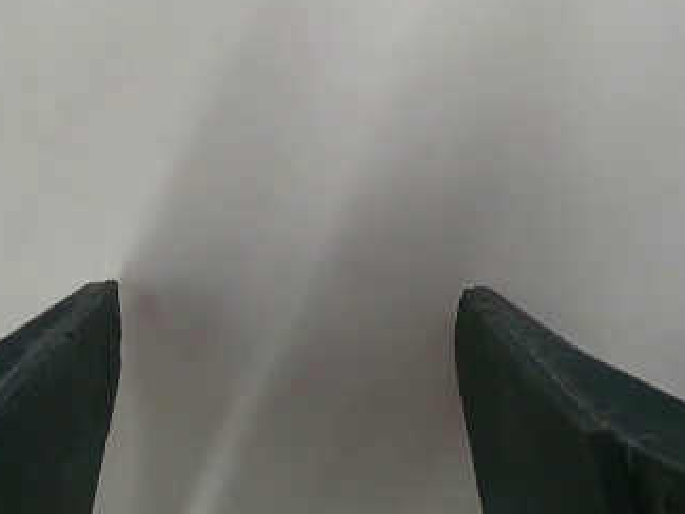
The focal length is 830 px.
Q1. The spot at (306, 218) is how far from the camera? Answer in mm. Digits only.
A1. 157

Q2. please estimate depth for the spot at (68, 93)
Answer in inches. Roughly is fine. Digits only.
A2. 6

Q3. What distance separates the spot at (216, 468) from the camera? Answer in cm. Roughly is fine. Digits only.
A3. 15

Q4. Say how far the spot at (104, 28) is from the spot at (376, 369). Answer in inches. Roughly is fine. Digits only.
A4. 3

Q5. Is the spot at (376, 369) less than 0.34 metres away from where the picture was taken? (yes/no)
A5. yes

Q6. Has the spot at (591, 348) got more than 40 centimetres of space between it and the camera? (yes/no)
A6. no

